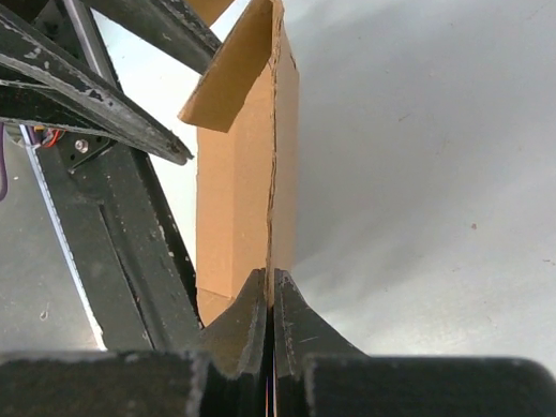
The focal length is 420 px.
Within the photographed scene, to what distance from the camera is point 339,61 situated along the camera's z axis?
1.223 ft

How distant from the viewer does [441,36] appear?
1.135ft

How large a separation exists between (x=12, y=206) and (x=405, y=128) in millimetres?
454

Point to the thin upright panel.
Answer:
(238, 183)

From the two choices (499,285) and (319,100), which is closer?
(499,285)

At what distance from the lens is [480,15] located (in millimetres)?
338

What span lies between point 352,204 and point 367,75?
0.111m

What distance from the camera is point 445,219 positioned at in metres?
0.340

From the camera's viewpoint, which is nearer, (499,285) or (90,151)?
(499,285)

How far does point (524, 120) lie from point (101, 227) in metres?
0.411

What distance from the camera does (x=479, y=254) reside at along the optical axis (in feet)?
1.085

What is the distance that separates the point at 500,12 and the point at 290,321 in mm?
345

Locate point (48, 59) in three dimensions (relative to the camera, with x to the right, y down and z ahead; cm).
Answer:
(-6.2, -4.0, 11.4)

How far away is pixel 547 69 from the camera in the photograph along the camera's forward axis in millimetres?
321

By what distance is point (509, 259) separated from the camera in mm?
323

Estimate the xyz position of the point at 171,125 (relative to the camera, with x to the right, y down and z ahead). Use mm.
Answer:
(-108, -83, 428)

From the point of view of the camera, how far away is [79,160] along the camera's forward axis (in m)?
0.457

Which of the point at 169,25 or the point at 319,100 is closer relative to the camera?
the point at 169,25
